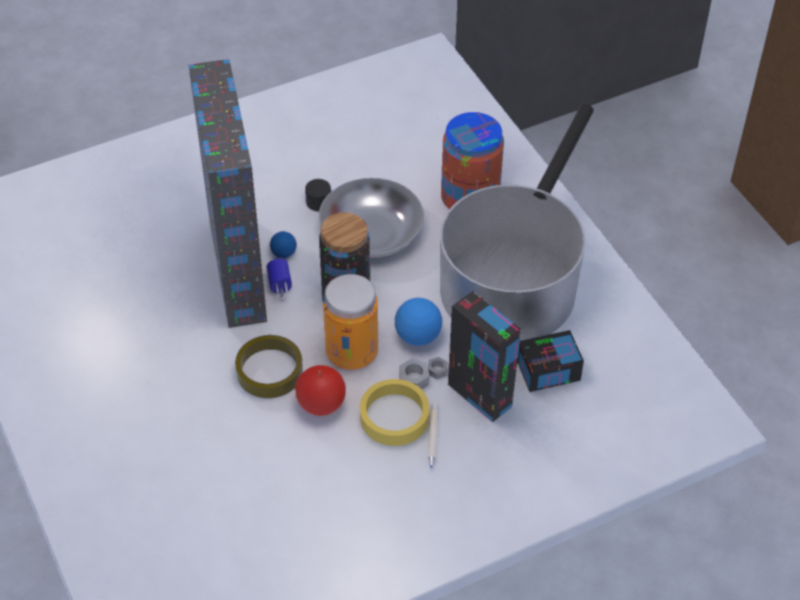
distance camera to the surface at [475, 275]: 7.1 ft
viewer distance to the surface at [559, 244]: 7.1 ft
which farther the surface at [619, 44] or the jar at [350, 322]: the surface at [619, 44]
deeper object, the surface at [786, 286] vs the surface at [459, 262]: the surface at [786, 286]
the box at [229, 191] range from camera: 6.2 ft
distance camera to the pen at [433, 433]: 6.5 ft
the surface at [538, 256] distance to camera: 7.2 ft
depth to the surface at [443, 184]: 7.3 ft
